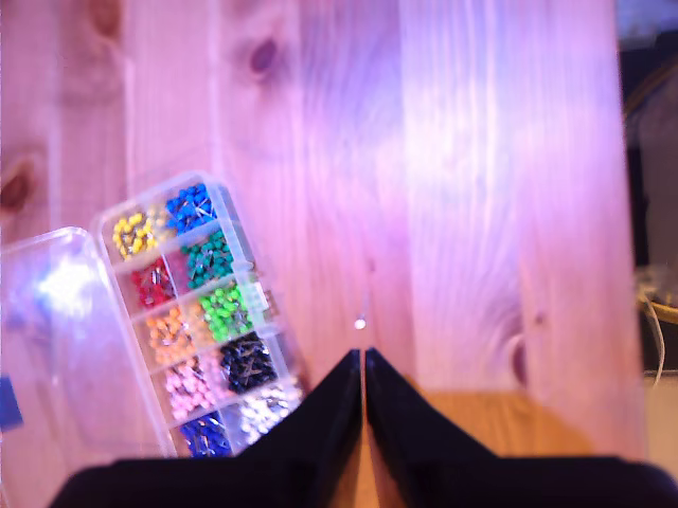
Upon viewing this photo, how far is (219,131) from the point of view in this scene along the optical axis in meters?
0.230

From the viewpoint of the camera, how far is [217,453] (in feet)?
0.716

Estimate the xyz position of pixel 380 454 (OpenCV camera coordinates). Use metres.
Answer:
(0.007, 0.042, 0.103)

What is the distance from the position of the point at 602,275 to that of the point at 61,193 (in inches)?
10.15

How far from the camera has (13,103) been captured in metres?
0.256

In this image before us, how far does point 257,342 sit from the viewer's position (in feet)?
0.697

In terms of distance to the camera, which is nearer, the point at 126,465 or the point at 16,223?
the point at 126,465

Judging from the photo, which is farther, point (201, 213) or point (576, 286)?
point (201, 213)

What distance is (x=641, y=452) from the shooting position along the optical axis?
0.616 feet

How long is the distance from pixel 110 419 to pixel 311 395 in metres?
0.182

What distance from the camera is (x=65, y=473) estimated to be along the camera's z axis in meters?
0.245

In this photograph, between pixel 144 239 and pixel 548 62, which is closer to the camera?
pixel 548 62

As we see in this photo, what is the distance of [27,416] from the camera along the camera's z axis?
250 millimetres

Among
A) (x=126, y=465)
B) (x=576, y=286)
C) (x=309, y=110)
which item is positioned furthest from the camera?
(x=309, y=110)

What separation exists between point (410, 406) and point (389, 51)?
16.8 centimetres

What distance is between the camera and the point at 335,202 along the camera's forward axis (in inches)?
8.52

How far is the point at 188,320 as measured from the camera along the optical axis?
22.1 centimetres

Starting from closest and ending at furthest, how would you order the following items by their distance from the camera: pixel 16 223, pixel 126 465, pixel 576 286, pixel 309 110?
pixel 126 465, pixel 576 286, pixel 309 110, pixel 16 223

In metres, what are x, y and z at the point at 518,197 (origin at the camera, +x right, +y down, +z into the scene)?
(0.071, -0.026, 0.199)

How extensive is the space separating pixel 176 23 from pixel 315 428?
0.222 metres

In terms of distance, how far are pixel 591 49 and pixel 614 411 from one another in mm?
145

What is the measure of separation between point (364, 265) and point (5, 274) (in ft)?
0.634

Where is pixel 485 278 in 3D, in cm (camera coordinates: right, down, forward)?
(5.8, 0.8, 20.1)
